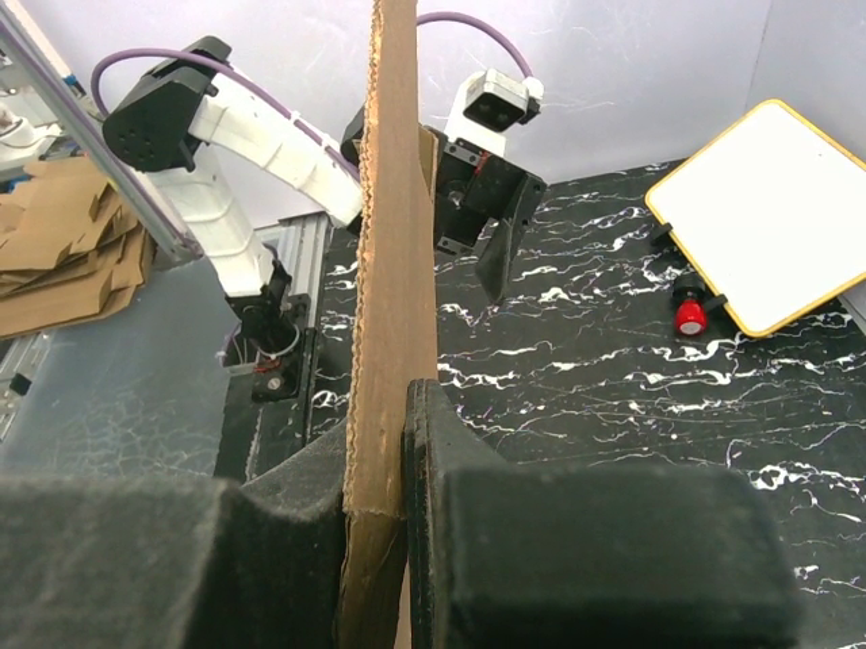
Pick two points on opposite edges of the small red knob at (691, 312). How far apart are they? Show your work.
Physical size: about 4.6 cm
Edge pixels: (691, 299), (691, 335)
Apparent size = 335 - 299 = 36 px
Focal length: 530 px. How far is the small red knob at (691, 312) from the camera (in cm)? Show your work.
Distance from the camera = focal length * physical size / apparent size = 530 * 4.6 / 36 = 67.7 cm
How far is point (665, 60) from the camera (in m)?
0.808
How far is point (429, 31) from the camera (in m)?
0.764
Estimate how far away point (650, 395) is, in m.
0.639
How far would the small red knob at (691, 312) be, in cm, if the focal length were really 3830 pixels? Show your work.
Distance from the camera = focal length * physical size / apparent size = 3830 * 4.6 / 36 = 489.4 cm
